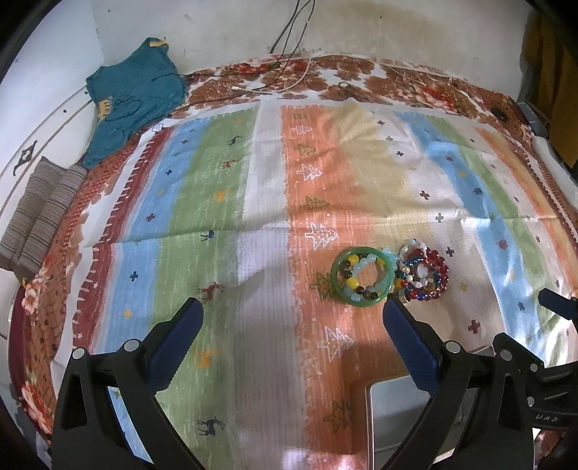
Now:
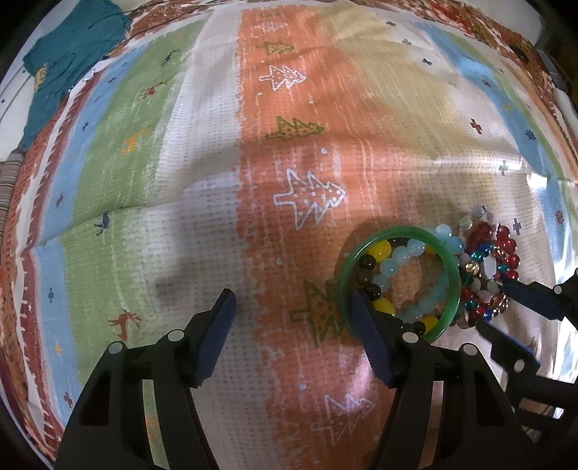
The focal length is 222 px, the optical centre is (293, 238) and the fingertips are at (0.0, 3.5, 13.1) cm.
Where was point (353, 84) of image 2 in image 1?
[347, 177]
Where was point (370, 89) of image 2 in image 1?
[357, 180]
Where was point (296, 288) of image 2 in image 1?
[312, 274]
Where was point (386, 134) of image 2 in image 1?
[360, 206]
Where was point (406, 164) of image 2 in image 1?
[369, 221]
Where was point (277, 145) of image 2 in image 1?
[306, 211]
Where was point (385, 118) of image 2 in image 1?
[361, 197]
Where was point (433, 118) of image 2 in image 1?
[392, 194]
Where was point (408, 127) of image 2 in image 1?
[373, 201]
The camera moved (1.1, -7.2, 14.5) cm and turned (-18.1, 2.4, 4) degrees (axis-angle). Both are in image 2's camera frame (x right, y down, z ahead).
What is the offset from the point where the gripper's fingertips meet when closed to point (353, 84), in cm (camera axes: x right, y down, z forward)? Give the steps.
In image 1: (347, 177)
Lens distortion: too large to triangulate
Estimated depth ≈ 16.4 cm
Right of the camera ≈ 5.6 cm
Down from the camera ≈ -14.2 cm
Offset = (right, down, depth) − fingertips = (5.6, -14.2, 16.4) − (0.0, 3.5, 13.1) = (5.6, -17.7, 3.3) cm
Between the fingers? no
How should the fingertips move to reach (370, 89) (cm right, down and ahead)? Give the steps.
In image 1: (357, 180)
Lens distortion: too large to triangulate
Estimated depth ≈ 16.3 cm
Right of the camera ≈ 7.2 cm
Down from the camera ≈ -13.8 cm
Offset = (right, down, depth) − fingertips = (7.2, -13.8, 16.3) − (0.0, 3.5, 13.1) = (7.2, -17.3, 3.2) cm
Between the fingers? no
